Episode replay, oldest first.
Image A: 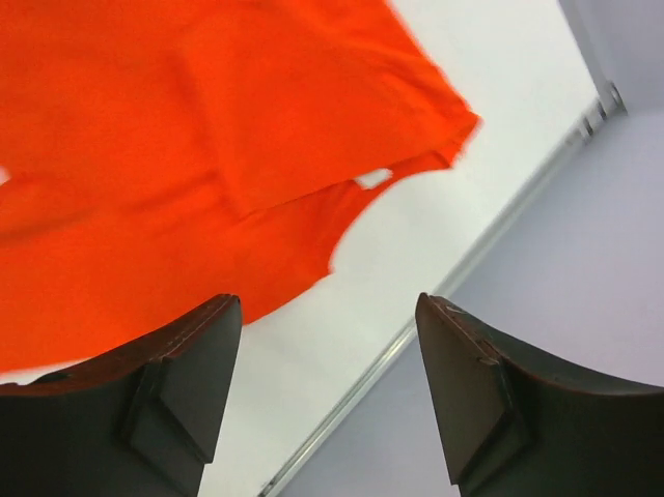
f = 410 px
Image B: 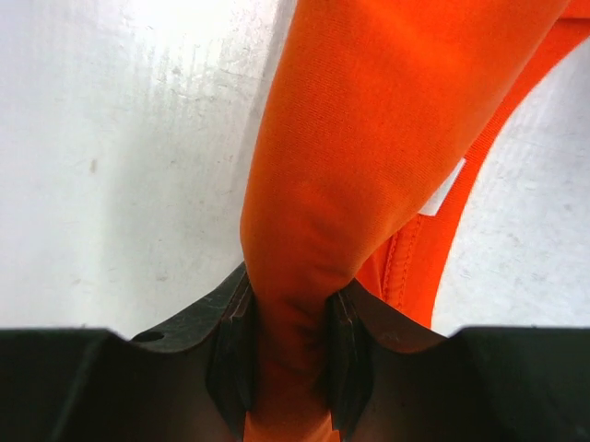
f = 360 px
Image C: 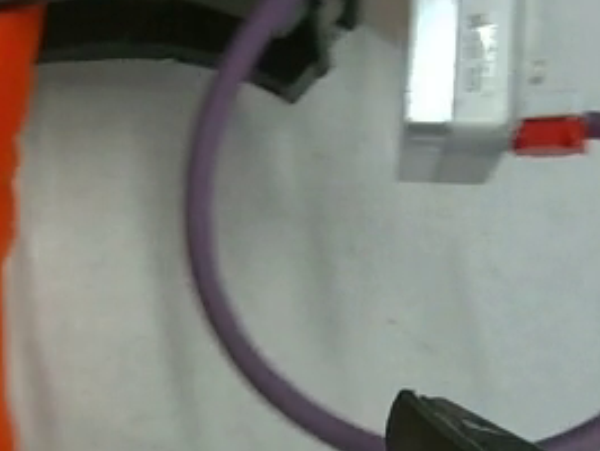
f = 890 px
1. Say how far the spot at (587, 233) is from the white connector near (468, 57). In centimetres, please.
Approximately 22.7 centimeters.
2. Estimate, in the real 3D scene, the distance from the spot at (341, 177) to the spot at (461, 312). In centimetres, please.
Approximately 7.5 centimeters.
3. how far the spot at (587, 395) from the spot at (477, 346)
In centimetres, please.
Approximately 6.2 centimeters.
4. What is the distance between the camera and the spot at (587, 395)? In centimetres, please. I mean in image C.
Approximately 40.2 centimeters.
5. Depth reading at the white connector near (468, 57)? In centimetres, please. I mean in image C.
Approximately 20.7 centimeters.
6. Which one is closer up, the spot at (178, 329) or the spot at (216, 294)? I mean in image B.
The spot at (178, 329).
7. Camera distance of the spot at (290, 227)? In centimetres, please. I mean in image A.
Approximately 35.7 centimeters.
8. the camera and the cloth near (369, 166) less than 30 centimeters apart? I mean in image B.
Yes.
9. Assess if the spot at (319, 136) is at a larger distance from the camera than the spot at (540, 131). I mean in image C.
Yes.
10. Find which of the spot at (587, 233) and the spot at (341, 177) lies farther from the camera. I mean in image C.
The spot at (587, 233).
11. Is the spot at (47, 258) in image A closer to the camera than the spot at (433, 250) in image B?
No.
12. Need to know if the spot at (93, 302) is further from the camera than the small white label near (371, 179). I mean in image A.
No.
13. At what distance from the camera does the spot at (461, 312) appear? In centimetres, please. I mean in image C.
Approximately 37.3 centimeters.
